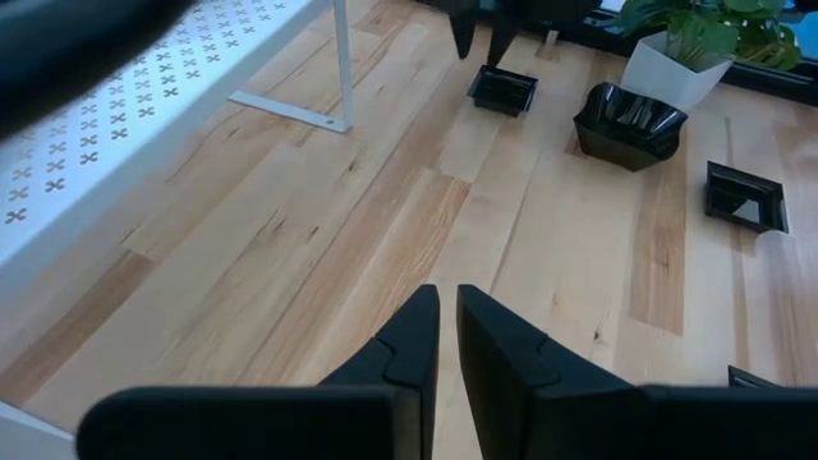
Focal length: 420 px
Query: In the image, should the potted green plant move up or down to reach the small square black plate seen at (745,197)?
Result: down
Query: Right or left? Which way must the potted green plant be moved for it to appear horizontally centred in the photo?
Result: left
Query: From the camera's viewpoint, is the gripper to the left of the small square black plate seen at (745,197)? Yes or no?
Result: yes
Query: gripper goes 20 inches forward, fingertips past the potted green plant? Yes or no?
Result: yes
